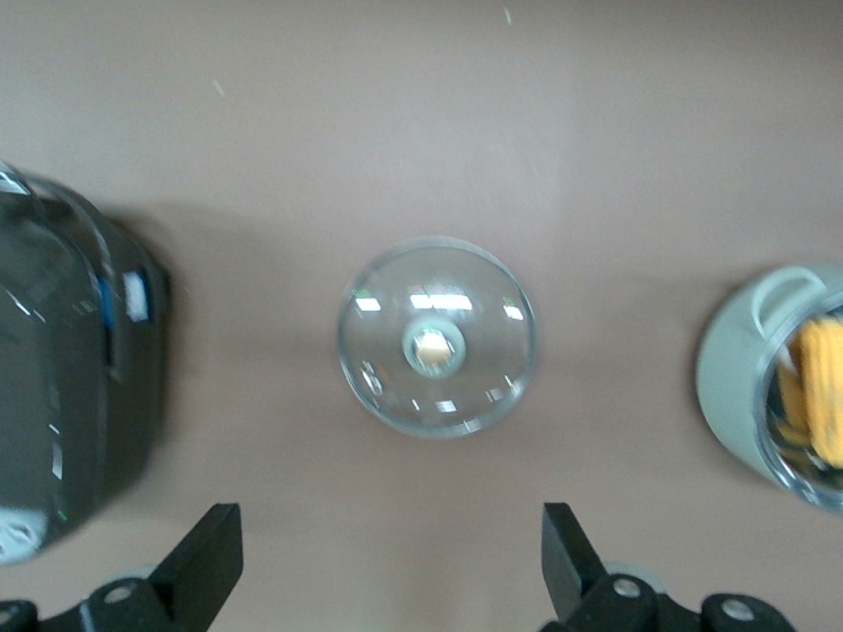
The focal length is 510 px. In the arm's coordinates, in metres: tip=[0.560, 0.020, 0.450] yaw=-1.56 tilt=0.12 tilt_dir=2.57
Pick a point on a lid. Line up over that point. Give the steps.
Lid: pixel (437, 325)
Where the gripper would land: (442, 302)
Gap right in the image ≈ -0.003 m
Gap up in the image ≈ -0.022 m
Image right, in the arm's axes = (cos(yaw), sin(yaw)) = (cos(-1.56), sin(-1.56)) = (0.011, -1.000)
Image up, in the arm's axes = (-sin(yaw), cos(yaw)) = (1.000, 0.011)
Move = gap right × image right + gap up × image up = -0.003 × (0.011, -1.000) + (-0.022) × (1.000, 0.011) = (-0.022, 0.003) m
New position = tip + move = (0.560, 0.020) + (-0.022, 0.003) = (0.538, 0.023) m
Length of the move = √((-0.022)² + 0.003²) = 0.022 m
Lined up before moving (within 0.02 m)? 0.022 ≥ 0.02, so no
